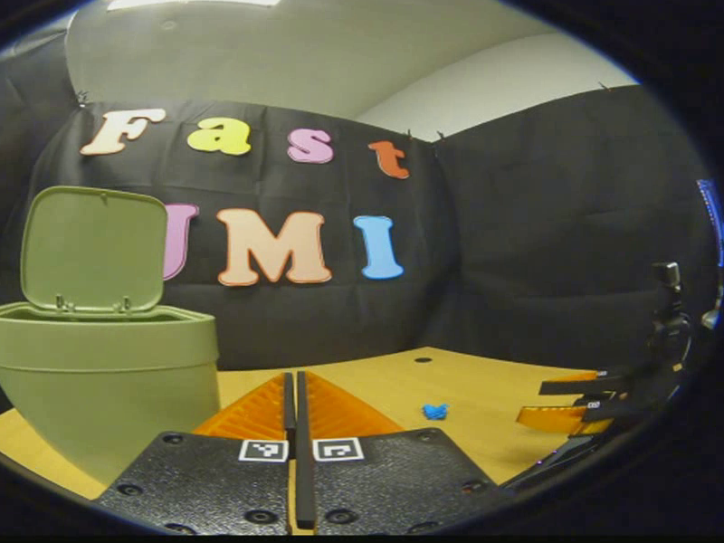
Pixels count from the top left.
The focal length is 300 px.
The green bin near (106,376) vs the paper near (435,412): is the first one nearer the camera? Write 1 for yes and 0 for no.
1
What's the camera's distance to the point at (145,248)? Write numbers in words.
Twenty-nine centimetres.
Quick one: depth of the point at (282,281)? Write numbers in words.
Eighty-four centimetres.
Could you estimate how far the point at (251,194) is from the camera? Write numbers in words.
Eighty-five centimetres.
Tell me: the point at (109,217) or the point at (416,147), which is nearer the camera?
The point at (109,217).
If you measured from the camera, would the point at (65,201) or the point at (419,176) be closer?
The point at (65,201).
